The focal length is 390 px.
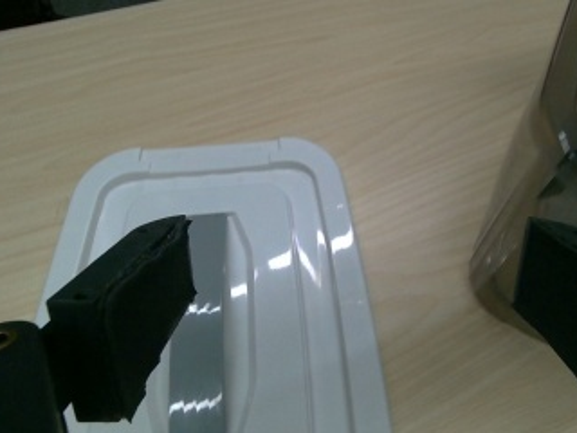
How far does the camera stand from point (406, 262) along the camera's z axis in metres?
0.23

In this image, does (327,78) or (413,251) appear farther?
(327,78)

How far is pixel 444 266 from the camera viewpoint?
0.22 meters

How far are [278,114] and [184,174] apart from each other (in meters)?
0.09

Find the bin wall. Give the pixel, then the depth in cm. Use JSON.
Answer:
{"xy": [568, 172], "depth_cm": 10.6}

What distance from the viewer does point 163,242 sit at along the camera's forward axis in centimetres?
8.6

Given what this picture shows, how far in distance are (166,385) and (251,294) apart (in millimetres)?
60

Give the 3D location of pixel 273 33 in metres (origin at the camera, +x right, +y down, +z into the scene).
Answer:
(-0.013, -0.165, 0.353)

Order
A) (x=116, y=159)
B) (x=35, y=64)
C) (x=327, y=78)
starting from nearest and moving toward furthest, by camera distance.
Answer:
(x=116, y=159), (x=327, y=78), (x=35, y=64)

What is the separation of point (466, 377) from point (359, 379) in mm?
54

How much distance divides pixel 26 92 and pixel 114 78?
66 mm

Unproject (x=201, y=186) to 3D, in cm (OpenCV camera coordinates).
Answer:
(-5.5, -1.9, 25.6)

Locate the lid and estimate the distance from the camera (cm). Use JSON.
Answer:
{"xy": [298, 298], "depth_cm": 21.6}

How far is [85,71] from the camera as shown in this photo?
33.2 centimetres

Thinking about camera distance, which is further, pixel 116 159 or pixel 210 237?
pixel 116 159

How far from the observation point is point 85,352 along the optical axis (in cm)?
6.6

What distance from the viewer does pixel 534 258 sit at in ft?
0.27

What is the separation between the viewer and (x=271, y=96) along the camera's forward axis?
30.7 centimetres

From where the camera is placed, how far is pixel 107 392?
68 millimetres
